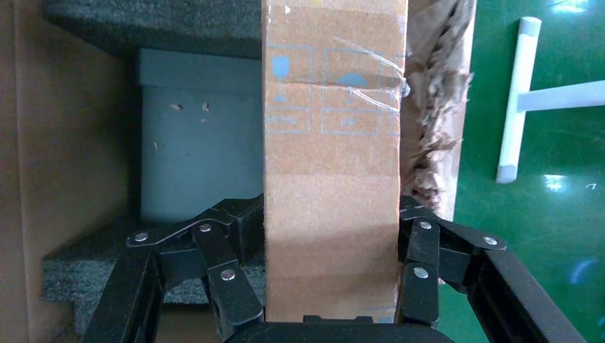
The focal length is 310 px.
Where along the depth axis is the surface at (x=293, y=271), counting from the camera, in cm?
11.8 cm

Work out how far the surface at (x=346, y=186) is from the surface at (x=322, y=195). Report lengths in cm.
1.0 cm

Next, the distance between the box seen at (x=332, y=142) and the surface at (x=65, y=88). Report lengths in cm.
30.1 cm

